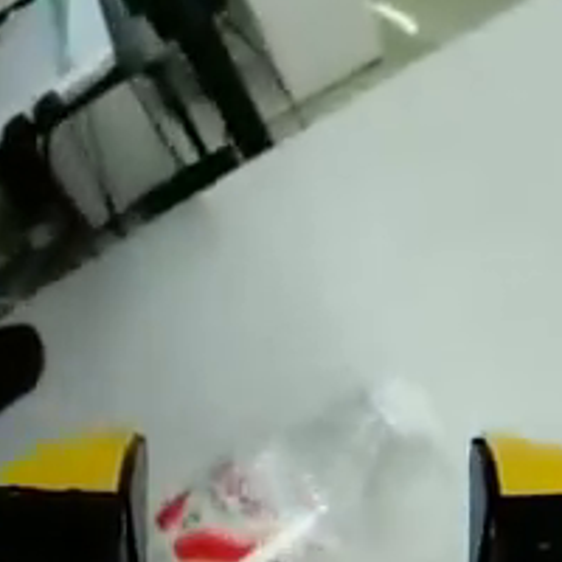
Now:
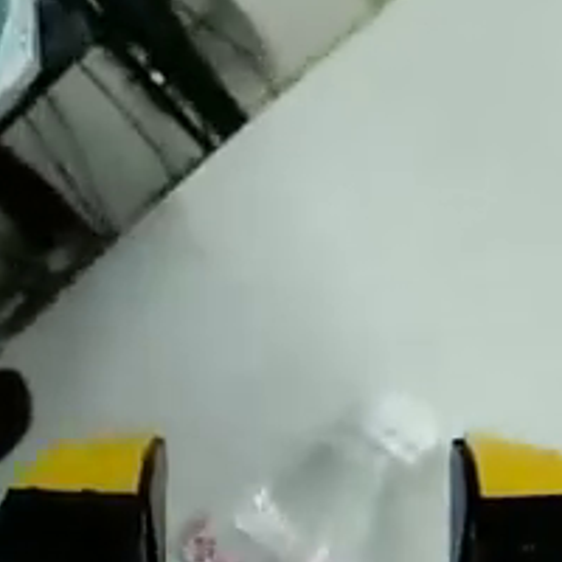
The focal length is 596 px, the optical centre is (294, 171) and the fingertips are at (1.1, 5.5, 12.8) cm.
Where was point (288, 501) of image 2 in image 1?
[298, 453]
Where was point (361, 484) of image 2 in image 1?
[363, 448]
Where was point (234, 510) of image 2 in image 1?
[255, 454]
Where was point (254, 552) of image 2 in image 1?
[273, 490]
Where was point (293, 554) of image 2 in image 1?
[303, 498]
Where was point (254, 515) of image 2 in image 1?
[272, 460]
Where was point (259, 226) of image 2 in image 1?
[281, 234]
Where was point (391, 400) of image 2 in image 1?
[390, 384]
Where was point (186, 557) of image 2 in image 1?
[216, 489]
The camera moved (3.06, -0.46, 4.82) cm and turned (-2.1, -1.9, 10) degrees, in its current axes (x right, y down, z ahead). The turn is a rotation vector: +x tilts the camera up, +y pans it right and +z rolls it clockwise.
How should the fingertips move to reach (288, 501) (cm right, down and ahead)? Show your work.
In image 1: (298, 453)
Lens distortion: too large to triangulate
Estimated depth ≈ 16.1 cm
Right of the camera ≈ -0.2 cm
Down from the camera ≈ 10.0 cm
Offset = (right, down, depth) - fingertips = (-0.2, 10.0, 16.1) - (1.1, 5.5, 12.8) = (-1.3, 4.5, 3.3) cm
Would closing now pinch that exact spot? no
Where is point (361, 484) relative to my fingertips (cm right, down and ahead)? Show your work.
In image 1: (363, 448)
Lens distortion: too large to triangulate
Estimated depth ≈ 16.4 cm
Right of the camera ≈ 2.1 cm
Down from the camera ≈ 9.6 cm
Offset = (right, down, depth) - fingertips = (2.1, 9.6, 16.4) - (1.1, 5.5, 12.8) = (1.0, 4.1, 3.6) cm
Would closing now pinch that exact spot? no
